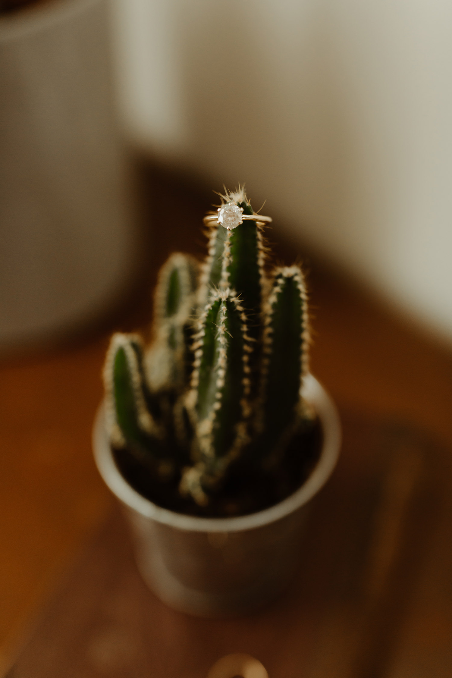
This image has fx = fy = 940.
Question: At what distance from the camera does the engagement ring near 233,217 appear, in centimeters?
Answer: I'd say 25.4 cm.

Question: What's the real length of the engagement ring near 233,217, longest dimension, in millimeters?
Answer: 18 mm.

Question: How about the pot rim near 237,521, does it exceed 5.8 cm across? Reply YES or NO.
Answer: YES.

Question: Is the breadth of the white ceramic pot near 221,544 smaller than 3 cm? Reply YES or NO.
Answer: NO.

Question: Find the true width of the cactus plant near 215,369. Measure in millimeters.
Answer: The cactus plant near 215,369: about 62 mm.

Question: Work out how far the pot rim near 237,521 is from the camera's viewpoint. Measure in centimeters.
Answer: The depth is 30.2 cm.

